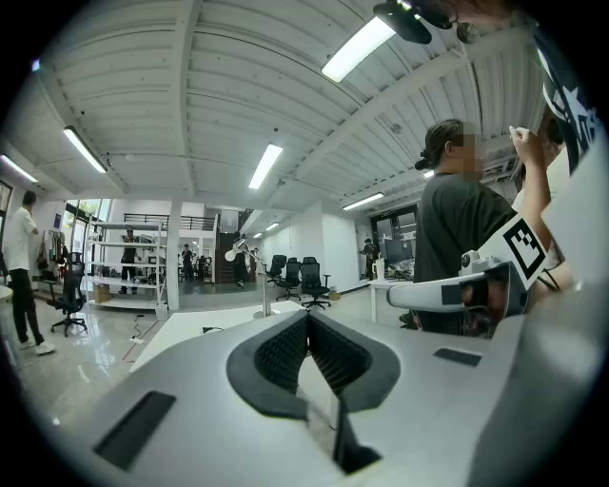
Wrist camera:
<question>Pick the farther one: the surface at <192, 190> or the surface at <383, 156>.</question>
<answer>surface at <192, 190></answer>
<question>Camera distance of the surface at <272, 241>? (Unit: meters) Digits only.</question>
<answer>5.65</answer>
<question>Estimate depth: the surface at <253, 163>. (Unit: meters) Digits only.</question>
<answer>2.40</answer>
<question>Okay, the surface at <398, 333> versus the surface at <287, 167>: which one's closer to the camera?</question>
<answer>surface at <398, 333></answer>
